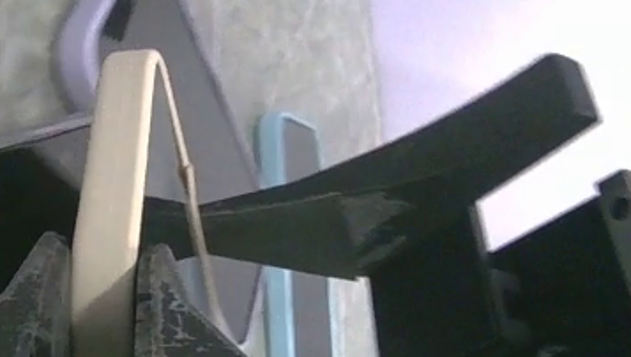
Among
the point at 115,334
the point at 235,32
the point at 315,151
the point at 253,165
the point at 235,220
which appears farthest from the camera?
the point at 315,151

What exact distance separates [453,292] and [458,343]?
0.014 meters

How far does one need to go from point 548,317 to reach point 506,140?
0.161 ft

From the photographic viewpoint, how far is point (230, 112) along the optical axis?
313 millimetres

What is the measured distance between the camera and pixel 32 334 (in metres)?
0.089

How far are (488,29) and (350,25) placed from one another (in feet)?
0.641

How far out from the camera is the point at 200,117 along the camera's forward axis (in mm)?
288

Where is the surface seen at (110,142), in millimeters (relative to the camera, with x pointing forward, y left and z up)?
(144, 40, 7)

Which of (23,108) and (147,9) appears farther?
(147,9)

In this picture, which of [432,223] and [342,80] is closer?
[432,223]

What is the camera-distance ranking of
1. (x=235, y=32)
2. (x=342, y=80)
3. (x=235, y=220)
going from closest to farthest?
(x=235, y=220)
(x=235, y=32)
(x=342, y=80)

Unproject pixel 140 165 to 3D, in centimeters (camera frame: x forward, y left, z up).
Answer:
(14.2, 3.3, 0.3)

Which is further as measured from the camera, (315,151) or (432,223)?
(315,151)

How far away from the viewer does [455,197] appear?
223mm

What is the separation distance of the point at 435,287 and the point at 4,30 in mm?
142

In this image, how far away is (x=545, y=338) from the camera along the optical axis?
8.60 inches

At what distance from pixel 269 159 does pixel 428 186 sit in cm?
16.0

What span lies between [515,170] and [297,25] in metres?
0.280

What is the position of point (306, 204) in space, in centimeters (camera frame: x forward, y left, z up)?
(22.1, 0.3, -0.7)

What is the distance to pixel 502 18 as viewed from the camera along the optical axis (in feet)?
2.519

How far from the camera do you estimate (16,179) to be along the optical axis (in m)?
0.166

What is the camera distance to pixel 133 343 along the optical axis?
0.293 feet

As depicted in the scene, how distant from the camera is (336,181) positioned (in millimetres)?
223
